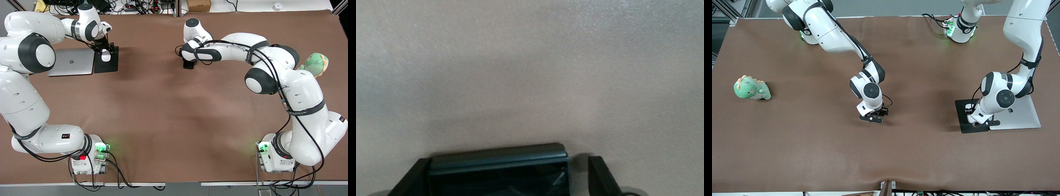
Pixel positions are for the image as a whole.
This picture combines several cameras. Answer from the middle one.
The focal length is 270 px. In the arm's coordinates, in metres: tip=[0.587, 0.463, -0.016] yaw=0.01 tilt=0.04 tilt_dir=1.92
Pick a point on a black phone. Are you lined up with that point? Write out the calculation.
Black phone: at (500, 188)
Where the gripper would land: (511, 162)
Offset right in the picture ≈ -0.003 m
Offset up in the picture ≈ -0.002 m
Picture right, in the arm's axes = (cos(yaw), sin(yaw)) = (cos(0.01), sin(0.01)) = (1.000, 0.010)
Picture up, in the arm's axes = (-sin(yaw), cos(yaw)) = (-0.010, 1.000)
Move = offset right × picture right + offset up × picture up = -0.003 × (1.000, 0.010) + (-0.002) × (-0.010, 1.000) = (-0.003, -0.002) m
New position = tip + move = (0.587, 0.463) + (-0.003, -0.002) = (0.584, 0.461) m
Distance to move = √((-0.003)² + (-0.002)²) = 0.004 m
Lined up (within 0.02 m)? 0.004 < 0.02, so yes
